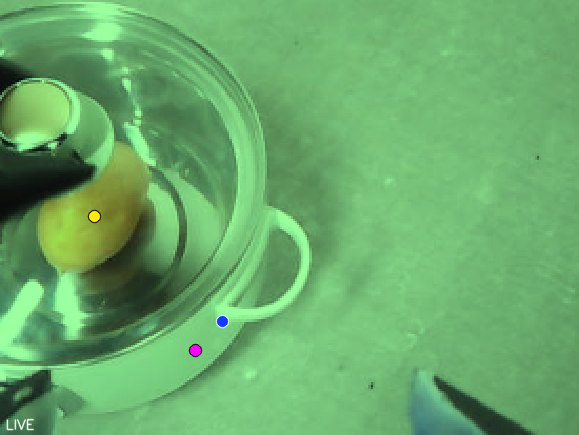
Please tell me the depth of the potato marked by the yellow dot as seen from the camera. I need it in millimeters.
399 millimeters
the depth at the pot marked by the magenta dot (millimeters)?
390 millimeters
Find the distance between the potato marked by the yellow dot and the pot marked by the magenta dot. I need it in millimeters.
104 millimeters
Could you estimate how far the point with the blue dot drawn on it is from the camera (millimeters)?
372 millimeters
